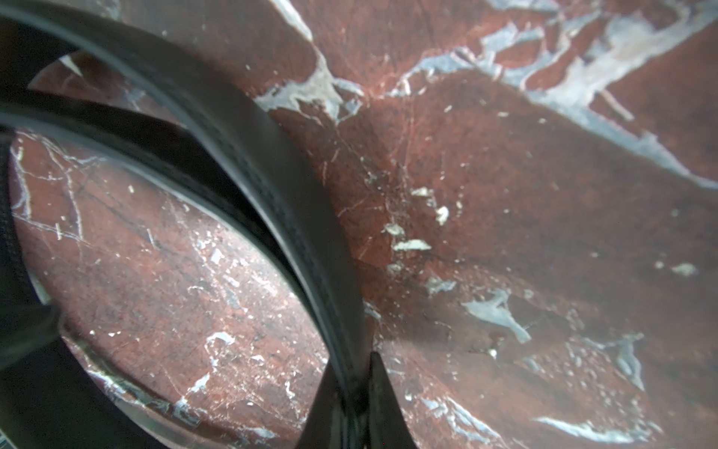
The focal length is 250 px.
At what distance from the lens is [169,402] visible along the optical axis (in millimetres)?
155

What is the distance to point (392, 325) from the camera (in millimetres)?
101

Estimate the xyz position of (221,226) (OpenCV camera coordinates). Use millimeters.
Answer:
(-54, 2, 103)

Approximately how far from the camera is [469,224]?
0.08 meters

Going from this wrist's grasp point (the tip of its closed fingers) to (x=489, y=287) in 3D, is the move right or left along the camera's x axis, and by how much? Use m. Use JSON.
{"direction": "right", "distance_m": 0.047}

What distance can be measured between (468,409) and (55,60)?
0.674 feet

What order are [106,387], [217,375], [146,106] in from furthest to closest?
[106,387]
[217,375]
[146,106]

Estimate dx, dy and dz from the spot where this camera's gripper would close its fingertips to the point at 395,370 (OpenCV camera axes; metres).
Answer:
(0.018, 0.009, 0.014)

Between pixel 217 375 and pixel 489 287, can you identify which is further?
pixel 217 375

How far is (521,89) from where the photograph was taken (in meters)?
0.07

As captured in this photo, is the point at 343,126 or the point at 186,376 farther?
the point at 186,376

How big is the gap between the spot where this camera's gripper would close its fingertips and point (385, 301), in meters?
0.03

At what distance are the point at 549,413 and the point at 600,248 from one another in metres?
0.07

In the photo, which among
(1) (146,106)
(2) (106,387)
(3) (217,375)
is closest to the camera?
(1) (146,106)

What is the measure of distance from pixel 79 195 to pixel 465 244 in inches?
6.52

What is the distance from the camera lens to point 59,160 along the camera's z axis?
0.362 feet

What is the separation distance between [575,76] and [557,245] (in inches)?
1.75

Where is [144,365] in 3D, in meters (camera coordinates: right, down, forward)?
(-0.122, 0.079, 0.148)

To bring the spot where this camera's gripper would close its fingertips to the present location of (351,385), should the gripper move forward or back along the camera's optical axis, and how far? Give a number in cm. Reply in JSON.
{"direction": "back", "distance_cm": 2.5}

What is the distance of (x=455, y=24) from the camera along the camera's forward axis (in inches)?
2.61

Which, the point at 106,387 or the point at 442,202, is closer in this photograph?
the point at 442,202

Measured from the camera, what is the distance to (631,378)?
0.288 ft

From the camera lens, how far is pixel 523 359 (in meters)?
0.09

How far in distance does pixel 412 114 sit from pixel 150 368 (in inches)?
7.47

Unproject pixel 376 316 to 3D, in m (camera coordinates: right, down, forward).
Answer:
(0.010, 0.036, 0.102)

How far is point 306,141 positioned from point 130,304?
0.425 ft

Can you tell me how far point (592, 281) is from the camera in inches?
3.15
